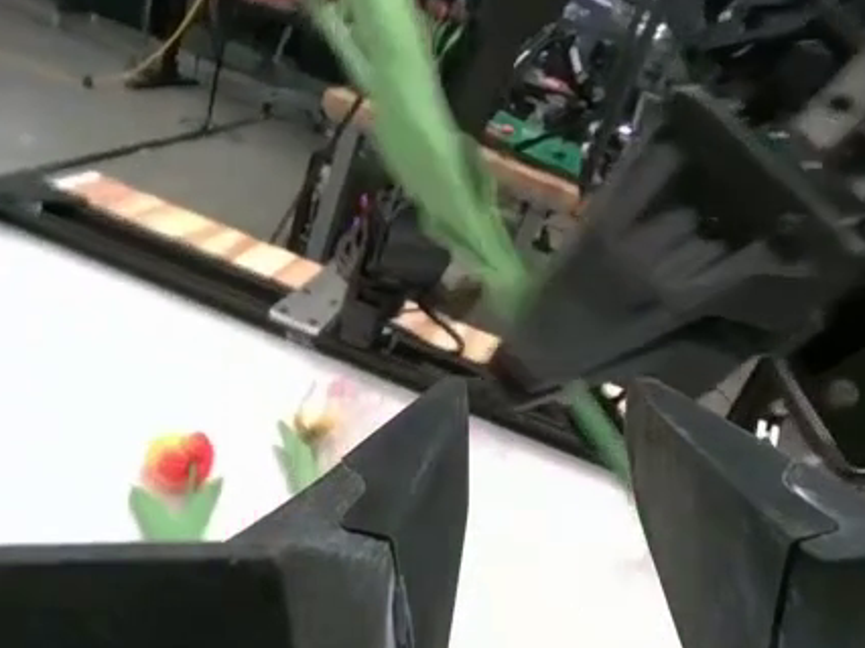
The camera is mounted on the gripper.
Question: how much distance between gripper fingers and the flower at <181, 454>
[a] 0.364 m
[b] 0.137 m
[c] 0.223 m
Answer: [a] 0.364 m

